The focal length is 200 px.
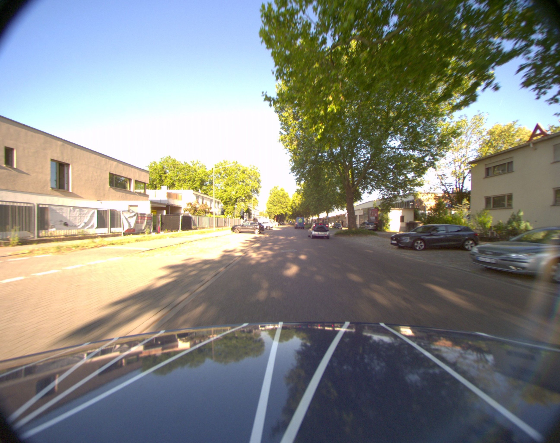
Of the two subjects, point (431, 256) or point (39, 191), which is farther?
point (39, 191)

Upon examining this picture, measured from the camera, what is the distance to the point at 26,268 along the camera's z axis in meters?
6.16

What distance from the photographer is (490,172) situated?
1965cm

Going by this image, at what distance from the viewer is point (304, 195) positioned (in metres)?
49.7

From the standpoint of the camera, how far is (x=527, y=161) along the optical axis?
642 inches

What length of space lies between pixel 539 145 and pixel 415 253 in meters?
16.7

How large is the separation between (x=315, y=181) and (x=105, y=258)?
54.2 feet

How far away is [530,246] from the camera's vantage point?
549 centimetres

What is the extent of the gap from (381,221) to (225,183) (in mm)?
40889

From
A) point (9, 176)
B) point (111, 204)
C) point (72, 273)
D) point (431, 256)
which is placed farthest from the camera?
point (111, 204)

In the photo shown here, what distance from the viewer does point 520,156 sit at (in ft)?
55.0

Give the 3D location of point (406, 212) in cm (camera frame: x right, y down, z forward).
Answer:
(2028, -182, 3190)

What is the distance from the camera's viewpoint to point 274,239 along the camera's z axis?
746 inches

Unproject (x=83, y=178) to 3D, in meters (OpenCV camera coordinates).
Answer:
(-17.36, -3.97, 17.31)

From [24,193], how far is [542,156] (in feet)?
125

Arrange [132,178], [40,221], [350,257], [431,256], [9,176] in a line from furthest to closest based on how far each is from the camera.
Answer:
[132,178] → [9,176] → [40,221] → [431,256] → [350,257]

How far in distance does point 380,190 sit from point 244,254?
887 inches

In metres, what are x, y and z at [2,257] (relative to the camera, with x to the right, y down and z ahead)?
(-10.56, 1.29, 7.44)

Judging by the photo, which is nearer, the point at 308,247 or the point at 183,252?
the point at 183,252

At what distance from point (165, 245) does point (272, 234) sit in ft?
51.7

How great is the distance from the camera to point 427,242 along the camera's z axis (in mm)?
10511

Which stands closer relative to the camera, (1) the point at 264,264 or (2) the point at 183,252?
(1) the point at 264,264

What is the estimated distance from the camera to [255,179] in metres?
56.4
